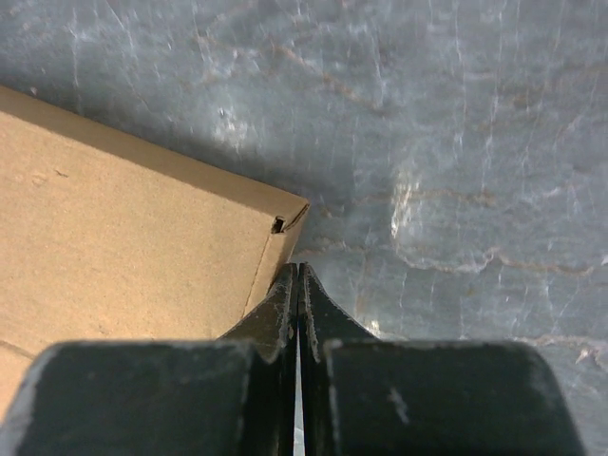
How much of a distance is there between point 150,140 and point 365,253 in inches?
4.41

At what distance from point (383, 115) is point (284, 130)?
0.042m

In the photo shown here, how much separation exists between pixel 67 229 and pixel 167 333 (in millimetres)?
63

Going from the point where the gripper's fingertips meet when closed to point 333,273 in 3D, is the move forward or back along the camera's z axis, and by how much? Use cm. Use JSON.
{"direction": "forward", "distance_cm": 2.5}

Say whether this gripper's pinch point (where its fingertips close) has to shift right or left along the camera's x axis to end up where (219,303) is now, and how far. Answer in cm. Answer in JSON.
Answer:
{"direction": "left", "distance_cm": 3.2}

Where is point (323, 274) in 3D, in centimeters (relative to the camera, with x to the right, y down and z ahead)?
(1.0, 2.1, 17.5)

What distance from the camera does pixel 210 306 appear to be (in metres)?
0.155

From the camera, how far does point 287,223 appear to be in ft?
0.455

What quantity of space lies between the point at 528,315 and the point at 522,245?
34mm

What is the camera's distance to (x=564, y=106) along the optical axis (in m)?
0.144

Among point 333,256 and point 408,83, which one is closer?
point 408,83

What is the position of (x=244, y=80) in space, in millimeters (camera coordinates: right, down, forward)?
(-25, -64, 159)

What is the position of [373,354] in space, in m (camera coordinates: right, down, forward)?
(0.006, 0.011, 0.034)

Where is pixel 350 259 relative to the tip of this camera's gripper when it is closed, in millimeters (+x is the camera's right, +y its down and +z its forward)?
(24, -4, 23)

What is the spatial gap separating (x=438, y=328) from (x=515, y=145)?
3.43 inches

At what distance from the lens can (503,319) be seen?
0.169 metres

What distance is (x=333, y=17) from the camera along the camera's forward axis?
0.486ft

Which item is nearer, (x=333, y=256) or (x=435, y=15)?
(x=435, y=15)

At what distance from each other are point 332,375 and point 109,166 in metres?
0.143

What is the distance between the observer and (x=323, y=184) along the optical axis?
0.165m

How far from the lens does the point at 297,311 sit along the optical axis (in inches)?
3.95

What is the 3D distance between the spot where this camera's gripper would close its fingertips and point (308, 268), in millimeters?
11

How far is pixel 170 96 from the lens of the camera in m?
0.165

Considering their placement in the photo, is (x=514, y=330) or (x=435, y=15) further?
(x=514, y=330)

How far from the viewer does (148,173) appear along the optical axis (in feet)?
0.474
